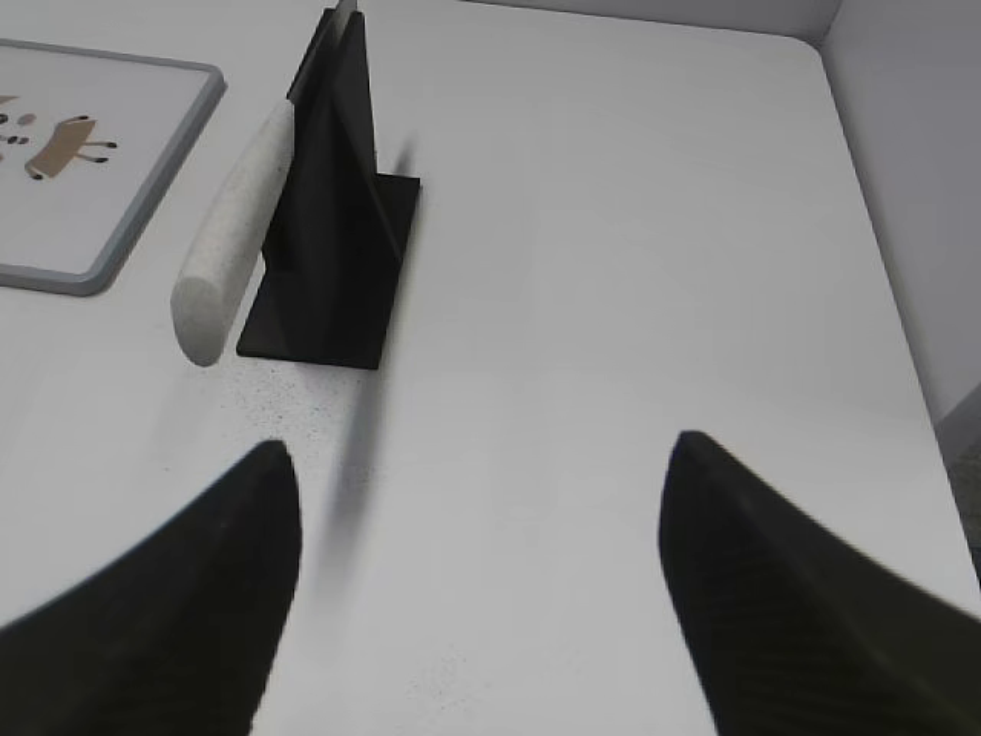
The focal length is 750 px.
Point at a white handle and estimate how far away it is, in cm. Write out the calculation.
Pixel: (223, 256)
Endpoints: (205, 218), (262, 240)
Size in pixels = √((262 − 205)² + (240 − 218)²) = 61 px
Real size ≈ 2.1 cm
Distance from the camera = focal length × real size / size in pixels = 750 × 2.1 / 61 = 25.8 cm
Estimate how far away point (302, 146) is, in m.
0.336
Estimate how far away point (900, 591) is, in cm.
7.6
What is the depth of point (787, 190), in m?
0.520
